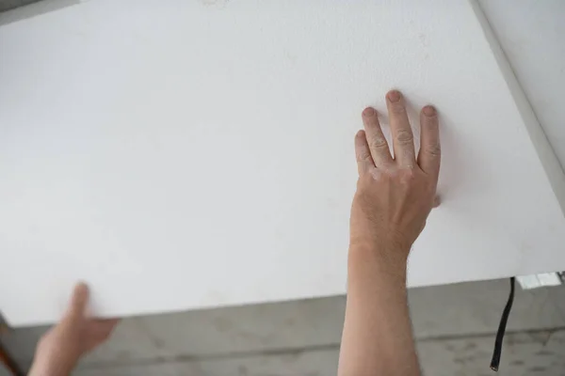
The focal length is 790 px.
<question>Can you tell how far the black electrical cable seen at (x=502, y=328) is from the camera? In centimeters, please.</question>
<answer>100.4 cm</answer>
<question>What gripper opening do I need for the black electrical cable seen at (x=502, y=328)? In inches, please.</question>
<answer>0.3 in</answer>
